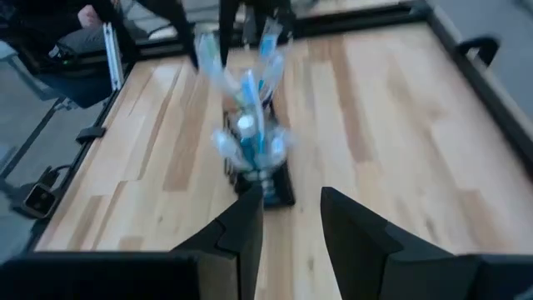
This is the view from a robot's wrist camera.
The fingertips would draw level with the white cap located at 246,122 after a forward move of 20.3 centimetres.
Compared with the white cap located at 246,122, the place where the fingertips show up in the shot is lower.
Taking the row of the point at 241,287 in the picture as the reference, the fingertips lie above it.
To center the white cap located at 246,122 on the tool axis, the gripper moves 3.3 centimetres to the left and 2.2 centimetres down.
